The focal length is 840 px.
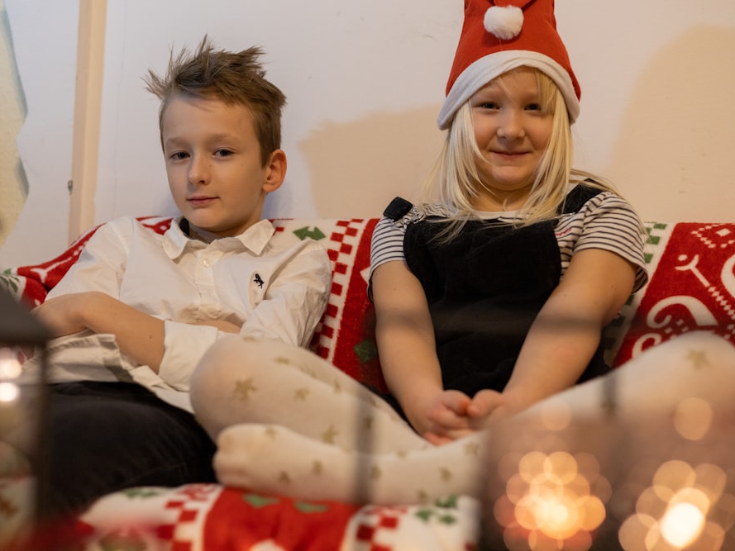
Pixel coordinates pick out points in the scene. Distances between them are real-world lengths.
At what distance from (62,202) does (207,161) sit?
0.47 m

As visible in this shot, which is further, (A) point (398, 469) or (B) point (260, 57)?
(B) point (260, 57)

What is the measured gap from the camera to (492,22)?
1055mm

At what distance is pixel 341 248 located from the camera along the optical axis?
1244 mm

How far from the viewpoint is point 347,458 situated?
676 mm

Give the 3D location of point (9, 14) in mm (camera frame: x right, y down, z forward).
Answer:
(-652, -476, 1540)

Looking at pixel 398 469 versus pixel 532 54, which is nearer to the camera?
pixel 398 469

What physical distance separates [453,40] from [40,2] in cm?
77

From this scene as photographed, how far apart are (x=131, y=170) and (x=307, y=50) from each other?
0.40 m

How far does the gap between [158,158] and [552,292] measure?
84 centimetres

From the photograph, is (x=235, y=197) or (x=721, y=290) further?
(x=235, y=197)

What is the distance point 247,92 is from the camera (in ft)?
4.00

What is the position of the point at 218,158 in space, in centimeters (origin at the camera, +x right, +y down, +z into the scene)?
(-21, -17, 119)

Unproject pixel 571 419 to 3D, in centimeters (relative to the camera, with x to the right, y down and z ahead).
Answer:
(16, 11, 64)

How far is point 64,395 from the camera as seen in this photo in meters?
0.90

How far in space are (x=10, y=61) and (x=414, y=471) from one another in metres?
1.22

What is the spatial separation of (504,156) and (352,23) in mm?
469

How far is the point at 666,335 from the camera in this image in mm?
1023

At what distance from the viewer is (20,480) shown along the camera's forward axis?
0.46 meters

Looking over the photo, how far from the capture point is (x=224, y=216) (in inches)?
47.4

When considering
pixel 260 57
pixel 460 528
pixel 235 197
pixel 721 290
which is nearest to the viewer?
pixel 460 528

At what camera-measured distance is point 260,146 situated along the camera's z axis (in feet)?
4.05

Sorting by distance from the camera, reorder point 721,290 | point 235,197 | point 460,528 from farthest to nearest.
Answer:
point 235,197
point 721,290
point 460,528
